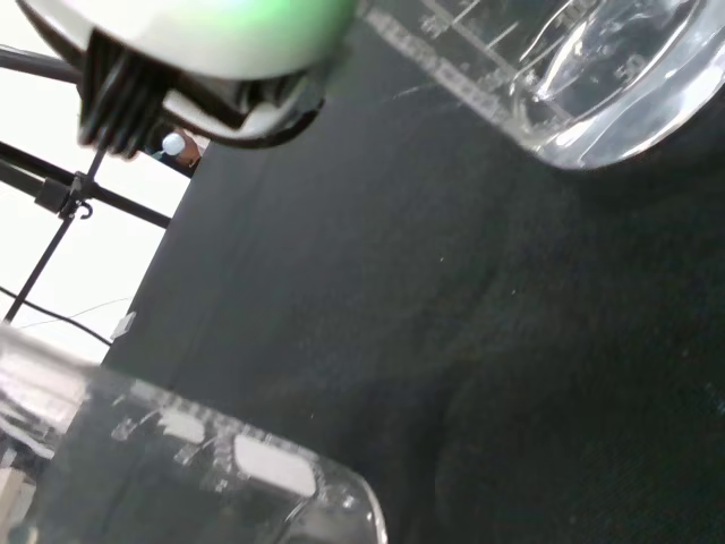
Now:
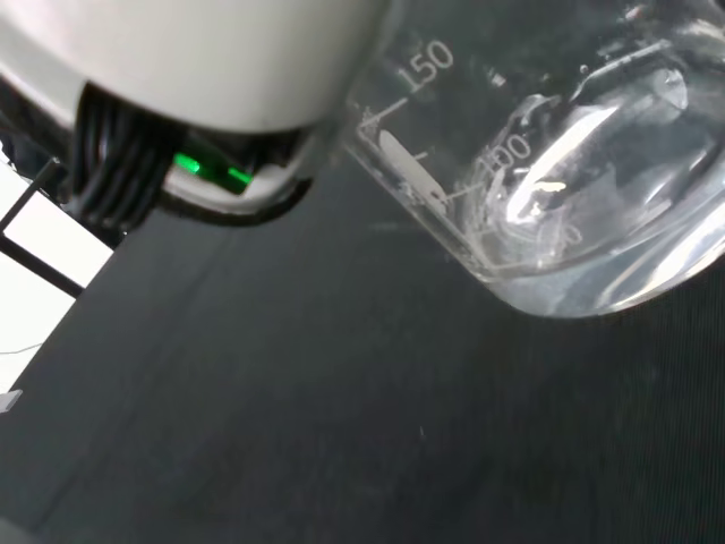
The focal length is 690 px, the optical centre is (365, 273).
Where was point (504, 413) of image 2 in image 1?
[507, 231]
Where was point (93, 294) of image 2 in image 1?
[179, 219]
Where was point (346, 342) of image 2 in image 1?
[379, 206]
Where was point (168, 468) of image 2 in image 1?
[250, 346]
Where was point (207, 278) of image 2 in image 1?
[266, 181]
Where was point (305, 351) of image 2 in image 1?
[347, 223]
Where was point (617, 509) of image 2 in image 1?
[597, 287]
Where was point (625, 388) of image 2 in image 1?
[606, 182]
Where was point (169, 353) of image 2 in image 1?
[242, 253]
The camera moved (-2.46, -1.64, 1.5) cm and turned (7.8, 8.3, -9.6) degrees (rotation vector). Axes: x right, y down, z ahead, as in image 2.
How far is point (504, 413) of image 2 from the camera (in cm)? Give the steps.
Match in image 1: (507, 231)
Lens distortion: small
Corrected for the turn = (507, 231) rotated by (-7.8, -8.3, 9.6) degrees = (403, 340)
Disparity in x = 403 - 504 = -101 px
Pixels from centre = 403 - 365 = 38 px
Depth = (focal length · move right - pixels from centre · move ahead) / disparity = (690 · (-2.46) - 38 · 1.5) / (-101) = (-1697.4 - 57) / (-101) = -1754.4 / (-101) = 17.4 cm
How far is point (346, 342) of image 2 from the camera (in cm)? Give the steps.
Match in image 1: (379, 206)
Lens distortion: small
Corrected for the turn = (379, 206) rotated by (-7.8, -8.3, 9.6) degrees = (282, 295)
Disparity in x = 282 - 346 = -64 px
Pixels from centre = 282 - 365 = -83 px
Depth = (focal length · move right - pixels from centre · move ahead) / disparity = (690 · (-2.46) - (-83) · 1.5) / (-64) = (-1697.4 - (-124.5)) / (-64) = -1572.9 / (-64) = 24.6 cm
